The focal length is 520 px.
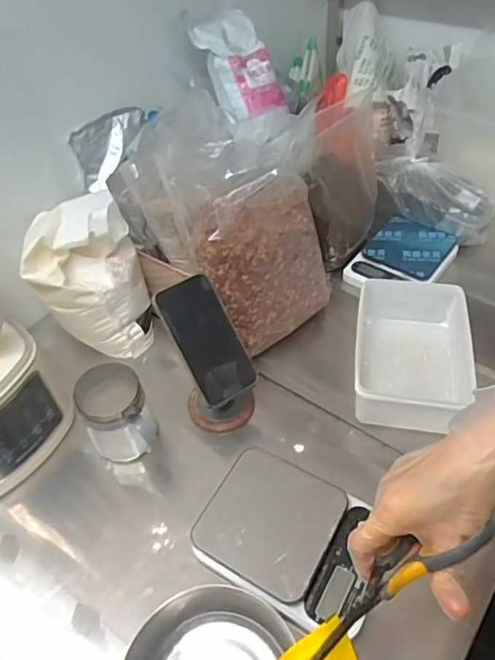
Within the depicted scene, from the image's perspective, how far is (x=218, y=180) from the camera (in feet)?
2.133

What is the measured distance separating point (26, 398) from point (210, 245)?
0.300 meters

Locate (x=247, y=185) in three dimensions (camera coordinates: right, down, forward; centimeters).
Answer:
(0.0, -18.4, 65.9)

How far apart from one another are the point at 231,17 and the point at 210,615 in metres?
0.888

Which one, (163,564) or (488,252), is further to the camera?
(488,252)

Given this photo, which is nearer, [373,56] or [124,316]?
[124,316]

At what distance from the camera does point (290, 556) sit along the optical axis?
55.4cm

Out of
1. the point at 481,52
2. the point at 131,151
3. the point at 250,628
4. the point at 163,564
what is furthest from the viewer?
the point at 481,52

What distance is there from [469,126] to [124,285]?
643 millimetres

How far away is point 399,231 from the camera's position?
909mm

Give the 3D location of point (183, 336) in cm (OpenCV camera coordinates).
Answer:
(-8.0, 0.9, 63.9)

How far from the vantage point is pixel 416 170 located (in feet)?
3.000

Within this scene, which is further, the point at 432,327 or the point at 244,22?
the point at 244,22

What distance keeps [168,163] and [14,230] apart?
0.331m

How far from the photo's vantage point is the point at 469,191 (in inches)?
35.77

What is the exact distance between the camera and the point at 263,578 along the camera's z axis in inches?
21.13

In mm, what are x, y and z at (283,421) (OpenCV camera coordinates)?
(54, 136, 772)

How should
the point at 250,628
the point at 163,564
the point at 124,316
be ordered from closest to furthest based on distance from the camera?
the point at 250,628
the point at 163,564
the point at 124,316

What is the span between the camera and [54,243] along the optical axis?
2.370 feet

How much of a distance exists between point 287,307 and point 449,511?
1.457 ft

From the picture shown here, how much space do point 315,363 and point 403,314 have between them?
0.159m

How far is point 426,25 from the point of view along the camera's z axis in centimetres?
102.3

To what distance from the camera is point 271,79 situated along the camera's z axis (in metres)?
0.869
